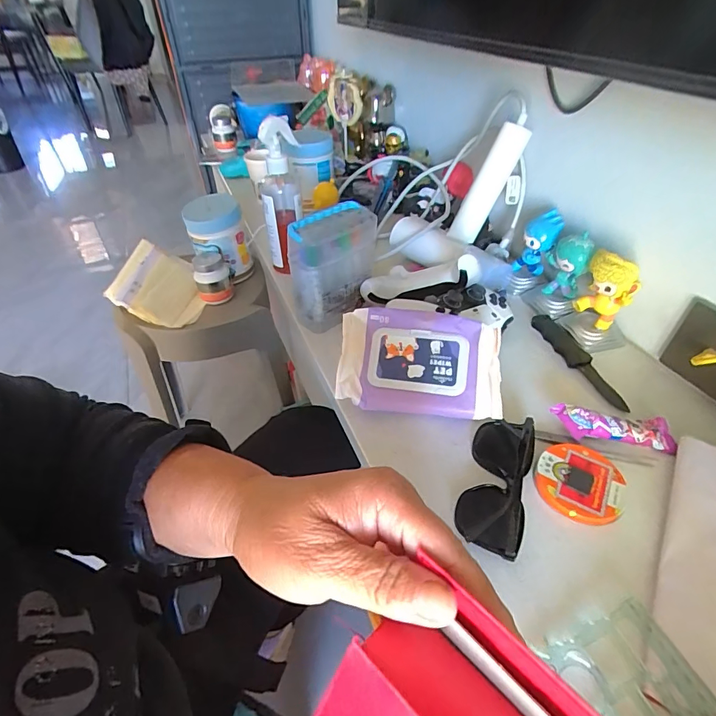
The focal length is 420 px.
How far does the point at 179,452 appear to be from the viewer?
25.1cm

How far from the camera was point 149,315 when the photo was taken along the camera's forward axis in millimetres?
668

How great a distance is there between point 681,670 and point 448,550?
0.775 ft

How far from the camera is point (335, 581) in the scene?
0.537 feet

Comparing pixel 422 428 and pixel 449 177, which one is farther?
pixel 449 177

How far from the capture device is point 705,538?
1.089 ft

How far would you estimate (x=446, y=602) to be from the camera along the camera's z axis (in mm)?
156

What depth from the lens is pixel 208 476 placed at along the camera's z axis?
8.83 inches

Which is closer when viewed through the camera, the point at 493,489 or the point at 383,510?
the point at 383,510

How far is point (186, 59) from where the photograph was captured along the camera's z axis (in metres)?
1.187

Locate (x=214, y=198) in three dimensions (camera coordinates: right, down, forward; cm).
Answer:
(-24.7, -27.6, 72.3)

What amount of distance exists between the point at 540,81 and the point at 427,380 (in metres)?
0.390

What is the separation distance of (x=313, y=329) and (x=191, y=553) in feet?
1.125

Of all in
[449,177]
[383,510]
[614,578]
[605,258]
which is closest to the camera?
[383,510]

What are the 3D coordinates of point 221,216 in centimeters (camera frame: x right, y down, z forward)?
(-22.6, -23.4, 69.3)

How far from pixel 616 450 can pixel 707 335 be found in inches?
6.33

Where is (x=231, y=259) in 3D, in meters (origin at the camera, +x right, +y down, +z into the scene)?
(-0.221, -0.171, 0.730)

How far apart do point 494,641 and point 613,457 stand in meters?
0.314

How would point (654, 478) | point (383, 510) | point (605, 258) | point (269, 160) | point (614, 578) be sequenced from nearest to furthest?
point (383, 510) → point (614, 578) → point (654, 478) → point (605, 258) → point (269, 160)

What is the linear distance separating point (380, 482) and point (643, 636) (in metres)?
0.255

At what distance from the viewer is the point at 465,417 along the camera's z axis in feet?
1.371

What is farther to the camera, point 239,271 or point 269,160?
point 239,271

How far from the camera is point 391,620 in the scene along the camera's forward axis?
16.5 cm
